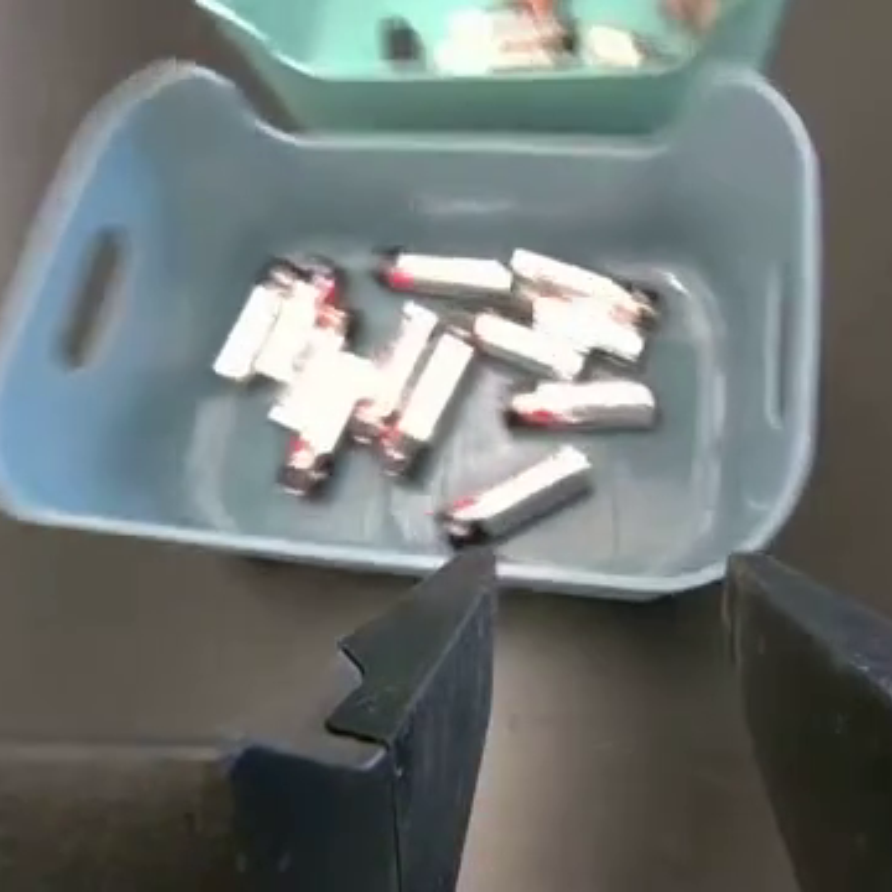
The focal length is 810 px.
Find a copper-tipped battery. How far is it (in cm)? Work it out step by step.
Location: (410, 437)
Endpoints: (387, 472), (464, 340)
Apparent span = √((464 − 387)² + (472 − 340)²) = 153 px
Real span ≈ 5.3 cm
Depth = focal length × real span ÷ apparent span = 810 × 5.3 ÷ 153 = 28.1 cm
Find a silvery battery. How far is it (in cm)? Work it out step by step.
Location: (479, 519)
Endpoints: (446, 536), (587, 465)
Apparent span = √((587 − 446)² + (536 − 465)²) = 158 px
Real span ≈ 5.2 cm
Depth = focal length × real span ÷ apparent span = 810 × 5.2 ÷ 158 = 26.7 cm
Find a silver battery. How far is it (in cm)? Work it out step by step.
Location: (419, 320)
Endpoints: (362, 441), (426, 307)
Apparent span = √((426 − 362)² + (441 − 307)²) = 148 px
Real span ≈ 5.3 cm
Depth = focal length × real span ÷ apparent span = 810 × 5.3 ÷ 148 = 29.0 cm
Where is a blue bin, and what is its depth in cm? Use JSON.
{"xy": [127, 447], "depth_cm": 26.1}
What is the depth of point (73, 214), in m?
0.24
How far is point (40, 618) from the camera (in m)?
0.28
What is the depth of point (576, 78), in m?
0.27
